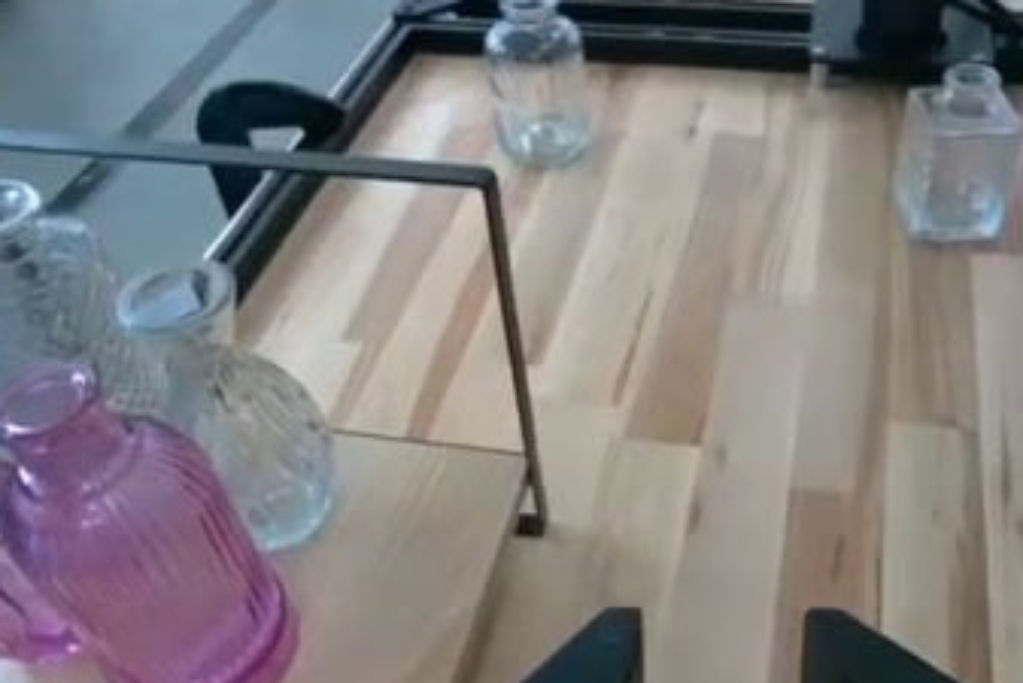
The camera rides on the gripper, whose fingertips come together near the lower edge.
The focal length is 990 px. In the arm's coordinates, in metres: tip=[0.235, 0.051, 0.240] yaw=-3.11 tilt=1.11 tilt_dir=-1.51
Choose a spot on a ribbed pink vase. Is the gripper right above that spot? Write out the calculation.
Ribbed pink vase: at (116, 514)
Where the gripper would land: below the picture
Error right in the picture ≈ -0.167 m
Error up in the picture ≈ 0.124 m
Picture right, in the arm's axes = (cos(yaw), sin(yaw)) = (cos(-3.11), sin(-3.11)) = (-1.000, -0.032)
Picture up, in the arm's axes = (-sin(yaw), cos(yaw)) = (0.032, -1.000)
Move = error right × picture right + error up × picture up = -0.167 × (-1.000, -0.032) + 0.124 × (0.032, -1.000) = (0.171, -0.119) m
New position = tip + move = (0.235, 0.051) + (0.171, -0.119) = (0.406, -0.068) m
Distance to move = √(0.171² + (-0.119)²) = 0.208 m
Lined up (within 0.02 m)? 0.208 ≥ 0.02, so no
